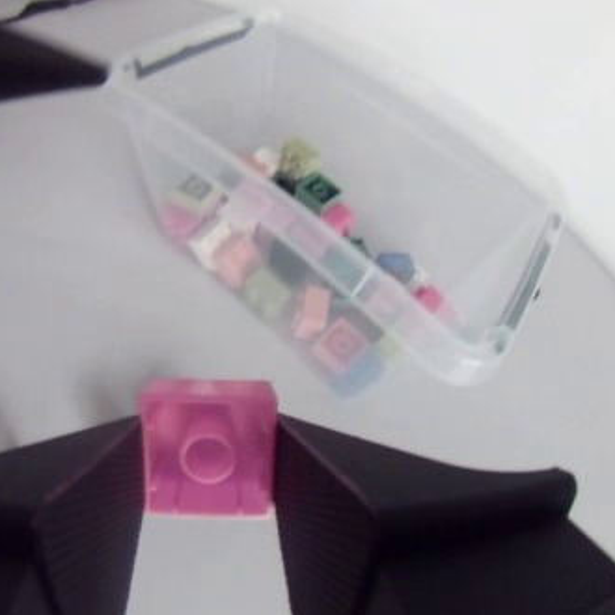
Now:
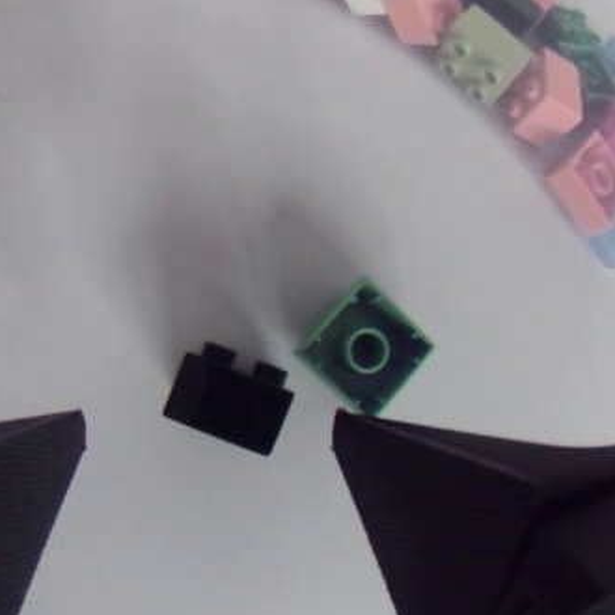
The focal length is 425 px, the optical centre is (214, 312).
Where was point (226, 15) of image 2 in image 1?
[142, 271]
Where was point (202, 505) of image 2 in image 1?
hidden
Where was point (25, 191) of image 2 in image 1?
[38, 355]
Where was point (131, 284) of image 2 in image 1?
[86, 406]
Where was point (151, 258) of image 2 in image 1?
[96, 395]
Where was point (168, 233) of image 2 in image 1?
[104, 385]
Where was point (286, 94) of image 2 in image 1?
[164, 320]
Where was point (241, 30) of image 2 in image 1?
[148, 281]
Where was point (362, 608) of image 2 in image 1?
[193, 576]
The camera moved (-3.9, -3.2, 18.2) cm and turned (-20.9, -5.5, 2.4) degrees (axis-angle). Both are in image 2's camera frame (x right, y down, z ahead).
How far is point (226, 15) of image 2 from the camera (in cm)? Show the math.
In image 1: (142, 271)
Lens distortion: too large to triangulate
Estimated depth ≈ 15.7 cm
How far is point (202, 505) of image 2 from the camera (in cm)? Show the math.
In image 1: hidden, so can't triangulate
Estimated depth ≈ 13.9 cm
